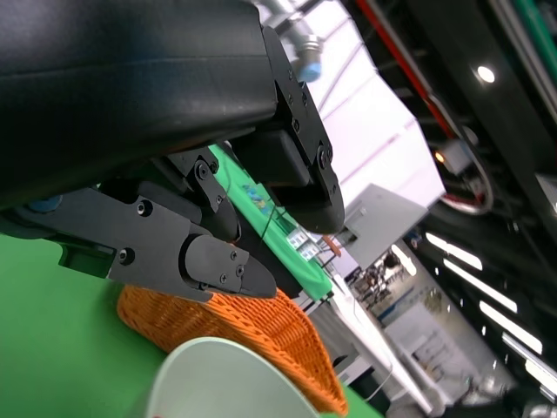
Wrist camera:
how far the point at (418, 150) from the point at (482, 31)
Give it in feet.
5.1

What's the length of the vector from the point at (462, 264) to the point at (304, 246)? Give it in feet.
17.3

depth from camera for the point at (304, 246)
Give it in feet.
3.5

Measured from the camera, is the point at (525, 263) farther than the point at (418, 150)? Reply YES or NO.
YES.

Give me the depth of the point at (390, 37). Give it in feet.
11.8

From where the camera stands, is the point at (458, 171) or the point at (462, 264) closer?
point at (458, 171)

